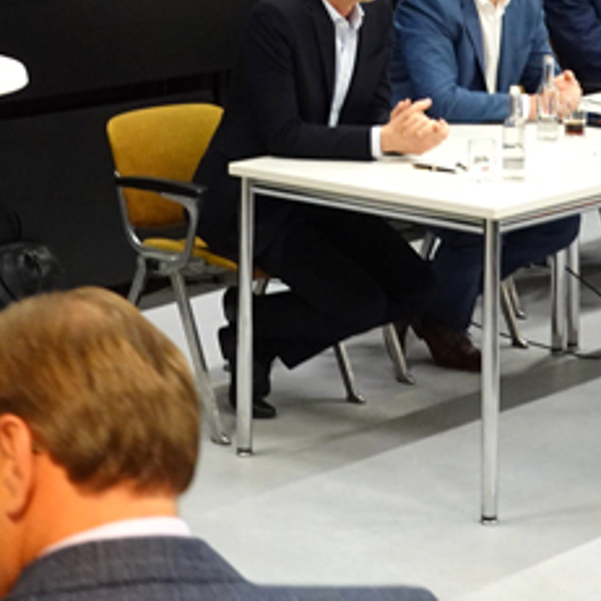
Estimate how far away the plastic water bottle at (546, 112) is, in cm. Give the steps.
Edges: (545, 53), (551, 141)
True span ≈ 19.5 cm
Span in the image = √((551 − 545)² + (141 − 53)²) = 88 px
Focal length ≈ 1990 px
Depth = focal length × true span / span in the image = 1990 × 19.5 / 88 = 441.0 cm
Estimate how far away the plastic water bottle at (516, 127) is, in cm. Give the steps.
Edges: (518, 86), (512, 180)
True span ≈ 19.2 cm
Span in the image = √((518 − 512)² + (180 − 86)²) = 94 px
Depth = focal length × true span / span in the image = 1990 × 19.2 / 94 = 406.5 cm
